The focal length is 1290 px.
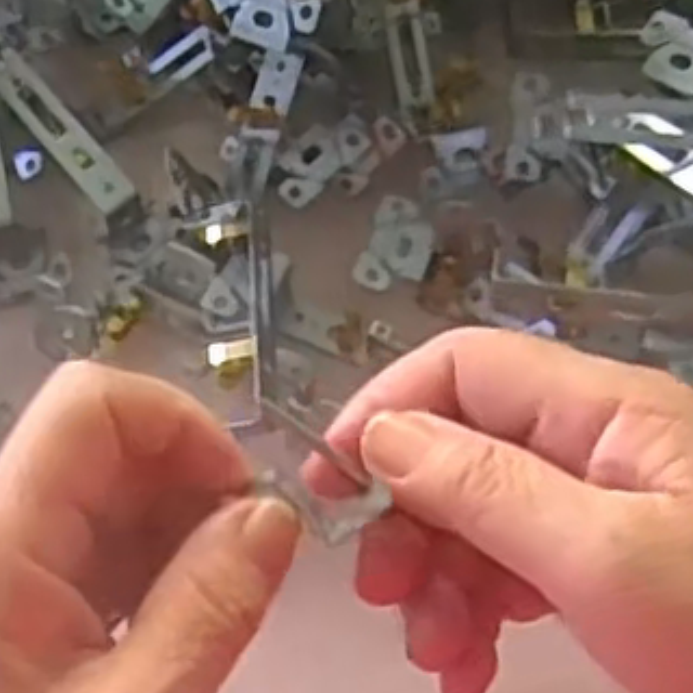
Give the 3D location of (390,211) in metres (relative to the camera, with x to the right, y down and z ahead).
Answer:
(0.014, -0.042, 0.404)

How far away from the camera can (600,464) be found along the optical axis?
11.57 inches

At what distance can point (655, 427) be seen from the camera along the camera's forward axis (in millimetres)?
290

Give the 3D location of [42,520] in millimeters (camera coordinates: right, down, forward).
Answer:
(-66, 38, 277)

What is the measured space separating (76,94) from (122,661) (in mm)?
233

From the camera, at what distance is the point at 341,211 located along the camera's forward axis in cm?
42.5

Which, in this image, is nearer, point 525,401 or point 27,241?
point 525,401

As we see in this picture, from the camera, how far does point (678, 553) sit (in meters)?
0.266

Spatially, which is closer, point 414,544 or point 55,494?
point 55,494

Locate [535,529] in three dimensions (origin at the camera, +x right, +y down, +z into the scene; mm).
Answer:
(39, 38, 276)

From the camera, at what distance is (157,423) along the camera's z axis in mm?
291

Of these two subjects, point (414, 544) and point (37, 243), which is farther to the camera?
point (37, 243)

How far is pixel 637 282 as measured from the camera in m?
0.417

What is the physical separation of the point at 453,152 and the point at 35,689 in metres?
0.214

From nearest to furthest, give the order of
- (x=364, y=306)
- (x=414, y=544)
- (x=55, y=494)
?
(x=55, y=494)
(x=414, y=544)
(x=364, y=306)

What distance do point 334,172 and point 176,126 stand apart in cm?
6.7

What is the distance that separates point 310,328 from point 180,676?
16.1 centimetres

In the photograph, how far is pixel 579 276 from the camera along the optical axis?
389 mm

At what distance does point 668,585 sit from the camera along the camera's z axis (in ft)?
0.869

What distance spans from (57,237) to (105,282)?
0.024 meters

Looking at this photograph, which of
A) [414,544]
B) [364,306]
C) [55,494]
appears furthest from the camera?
[364,306]

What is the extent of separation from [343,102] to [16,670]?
22.4cm

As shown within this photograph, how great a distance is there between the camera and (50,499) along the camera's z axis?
279 millimetres
